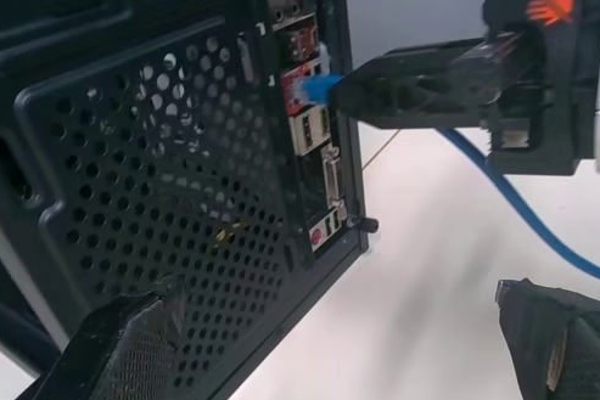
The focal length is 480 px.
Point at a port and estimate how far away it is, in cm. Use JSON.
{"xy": [309, 134], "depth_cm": 23.8}
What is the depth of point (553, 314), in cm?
8.0
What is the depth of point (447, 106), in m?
0.161
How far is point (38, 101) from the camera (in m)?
0.132
